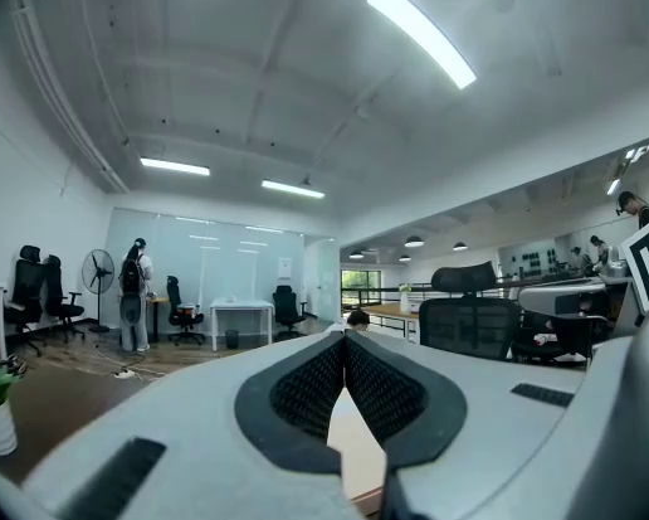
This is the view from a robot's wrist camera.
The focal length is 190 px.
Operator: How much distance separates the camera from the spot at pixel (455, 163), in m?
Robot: 2.29 meters.
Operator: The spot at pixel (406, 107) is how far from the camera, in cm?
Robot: 227 centimeters.
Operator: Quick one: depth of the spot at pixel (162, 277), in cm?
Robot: 315 centimeters.
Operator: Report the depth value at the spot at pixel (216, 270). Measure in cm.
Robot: 368 centimeters.
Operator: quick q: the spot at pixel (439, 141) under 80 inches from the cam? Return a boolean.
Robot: False
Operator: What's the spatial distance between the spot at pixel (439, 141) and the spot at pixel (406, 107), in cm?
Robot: 81 centimeters.
